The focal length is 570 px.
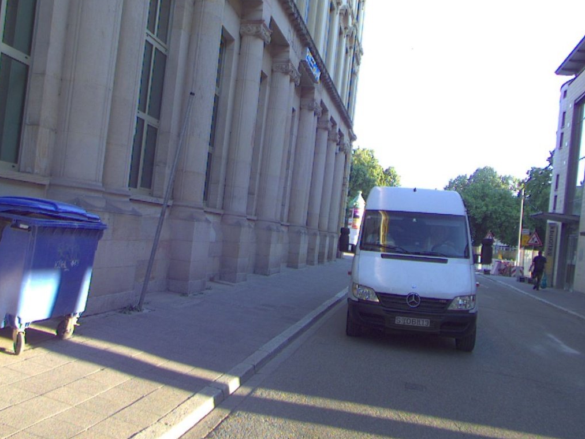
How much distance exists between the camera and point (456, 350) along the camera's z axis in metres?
8.88

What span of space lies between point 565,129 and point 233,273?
94.6ft

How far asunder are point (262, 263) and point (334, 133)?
487 inches

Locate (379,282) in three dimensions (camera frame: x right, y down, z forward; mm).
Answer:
(1236, 880, 8466)

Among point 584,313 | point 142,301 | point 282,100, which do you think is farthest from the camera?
point 584,313

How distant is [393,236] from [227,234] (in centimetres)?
431

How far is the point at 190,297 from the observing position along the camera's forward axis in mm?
9969

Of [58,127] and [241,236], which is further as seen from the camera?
[241,236]

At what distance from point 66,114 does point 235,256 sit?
6858 millimetres

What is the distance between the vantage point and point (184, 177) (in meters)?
10.3

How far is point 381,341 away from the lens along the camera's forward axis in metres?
9.03

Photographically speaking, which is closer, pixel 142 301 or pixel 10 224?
pixel 10 224

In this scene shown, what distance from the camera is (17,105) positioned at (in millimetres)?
6528

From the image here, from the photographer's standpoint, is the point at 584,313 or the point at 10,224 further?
the point at 584,313

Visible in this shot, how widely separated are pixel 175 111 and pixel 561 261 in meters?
26.7

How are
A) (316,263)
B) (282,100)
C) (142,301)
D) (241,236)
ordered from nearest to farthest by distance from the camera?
1. (142,301)
2. (241,236)
3. (282,100)
4. (316,263)

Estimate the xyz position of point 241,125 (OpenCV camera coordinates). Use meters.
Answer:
(-1.23, -2.11, 13.31)

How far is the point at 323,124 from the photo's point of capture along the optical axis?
2416 centimetres

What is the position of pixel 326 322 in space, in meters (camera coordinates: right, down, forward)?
(0.60, 1.80, 10.55)

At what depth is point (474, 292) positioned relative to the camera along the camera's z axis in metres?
8.35

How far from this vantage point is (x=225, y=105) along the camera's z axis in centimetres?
1314

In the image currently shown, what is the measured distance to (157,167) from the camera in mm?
10153

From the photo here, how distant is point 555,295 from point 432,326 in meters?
20.0
